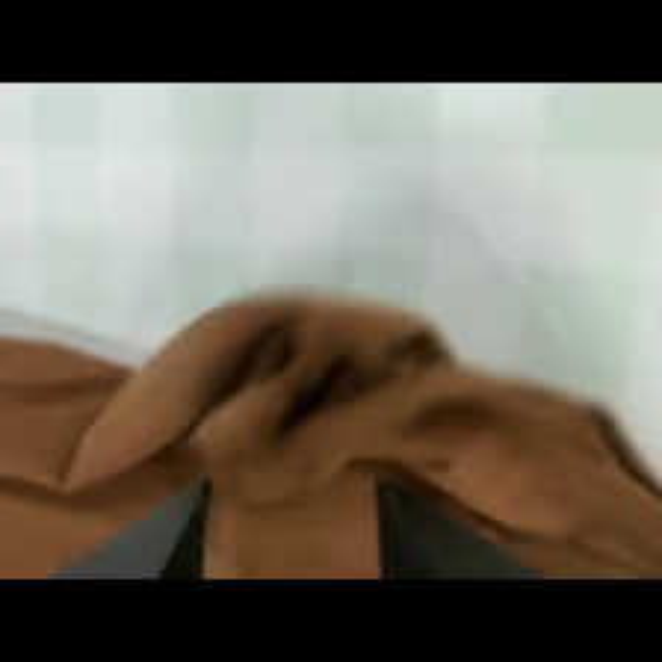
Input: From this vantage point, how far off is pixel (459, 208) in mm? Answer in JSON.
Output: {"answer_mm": 277}
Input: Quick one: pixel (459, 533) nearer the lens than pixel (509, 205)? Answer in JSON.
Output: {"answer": true}
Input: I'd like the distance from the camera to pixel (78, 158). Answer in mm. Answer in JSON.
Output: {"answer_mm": 341}
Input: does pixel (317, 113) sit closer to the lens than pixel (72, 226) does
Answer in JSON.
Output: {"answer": true}
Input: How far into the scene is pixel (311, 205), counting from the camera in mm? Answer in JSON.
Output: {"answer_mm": 300}
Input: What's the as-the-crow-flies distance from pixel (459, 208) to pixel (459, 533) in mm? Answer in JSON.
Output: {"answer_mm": 163}
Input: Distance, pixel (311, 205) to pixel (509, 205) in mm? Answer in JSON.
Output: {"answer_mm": 84}
